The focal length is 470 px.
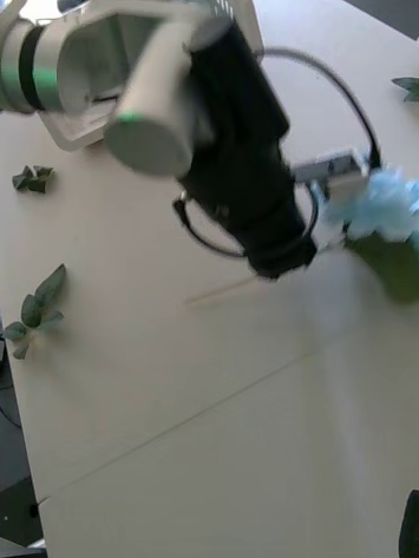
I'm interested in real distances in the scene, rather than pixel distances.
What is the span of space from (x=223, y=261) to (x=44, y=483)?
1.062 feet

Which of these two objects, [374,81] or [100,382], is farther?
[374,81]

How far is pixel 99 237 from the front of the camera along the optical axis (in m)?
0.661

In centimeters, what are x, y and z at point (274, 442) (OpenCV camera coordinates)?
(6.2, 15.8, 45.0)

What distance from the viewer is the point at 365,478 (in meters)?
0.416

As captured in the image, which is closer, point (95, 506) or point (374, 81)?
point (95, 506)

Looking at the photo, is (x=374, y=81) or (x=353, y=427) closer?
(x=353, y=427)

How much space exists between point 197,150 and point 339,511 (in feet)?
1.075

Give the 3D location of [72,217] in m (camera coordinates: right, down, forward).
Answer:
(-0.209, -0.094, 0.698)

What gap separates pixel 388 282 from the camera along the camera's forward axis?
0.510m

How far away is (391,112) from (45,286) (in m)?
0.528

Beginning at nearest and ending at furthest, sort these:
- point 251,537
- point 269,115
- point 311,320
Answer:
point 269,115, point 251,537, point 311,320

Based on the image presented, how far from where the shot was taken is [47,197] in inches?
29.13

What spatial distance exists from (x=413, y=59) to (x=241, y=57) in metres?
0.509

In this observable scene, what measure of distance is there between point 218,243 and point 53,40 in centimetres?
32.0

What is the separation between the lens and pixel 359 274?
0.524m

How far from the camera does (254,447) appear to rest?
0.453m

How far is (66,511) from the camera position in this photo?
0.465 meters

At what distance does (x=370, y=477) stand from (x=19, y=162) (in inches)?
29.01

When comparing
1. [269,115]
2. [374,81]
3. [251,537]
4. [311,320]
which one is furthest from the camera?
[374,81]

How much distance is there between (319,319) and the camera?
507mm

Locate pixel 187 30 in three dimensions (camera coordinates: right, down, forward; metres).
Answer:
(-0.015, -0.170, 0.313)

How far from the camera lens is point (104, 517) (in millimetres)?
453
